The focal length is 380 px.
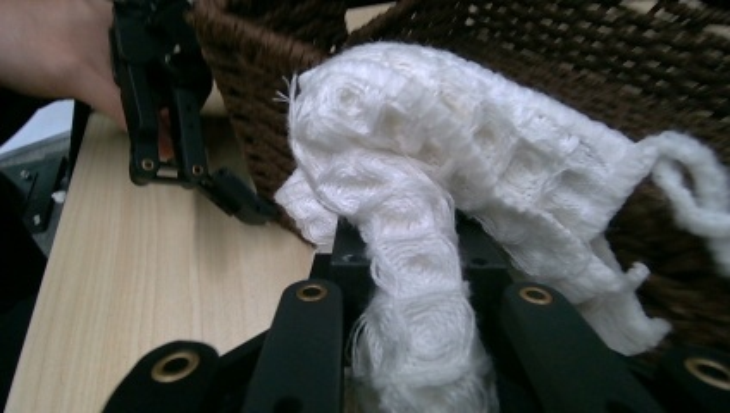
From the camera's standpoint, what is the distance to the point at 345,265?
0.08 m

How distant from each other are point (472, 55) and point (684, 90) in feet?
0.51

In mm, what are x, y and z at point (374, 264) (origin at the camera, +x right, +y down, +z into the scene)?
(2, 12, 77)

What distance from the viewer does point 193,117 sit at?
19.6 centimetres

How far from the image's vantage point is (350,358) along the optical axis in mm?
77

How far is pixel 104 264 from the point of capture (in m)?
0.21

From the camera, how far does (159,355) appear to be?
59mm

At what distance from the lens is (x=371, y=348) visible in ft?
0.24

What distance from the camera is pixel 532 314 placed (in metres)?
0.06

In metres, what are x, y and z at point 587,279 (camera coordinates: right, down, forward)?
(0.052, 0.017, 0.087)

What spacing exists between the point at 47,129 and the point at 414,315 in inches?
65.51

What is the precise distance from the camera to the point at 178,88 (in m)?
0.19

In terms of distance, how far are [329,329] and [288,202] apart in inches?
2.10

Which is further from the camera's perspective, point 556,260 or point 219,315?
point 219,315

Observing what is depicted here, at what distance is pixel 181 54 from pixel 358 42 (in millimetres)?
96

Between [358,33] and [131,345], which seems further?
[358,33]

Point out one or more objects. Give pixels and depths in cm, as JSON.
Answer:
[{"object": "cloth", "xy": [448, 172], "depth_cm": 8.4}]
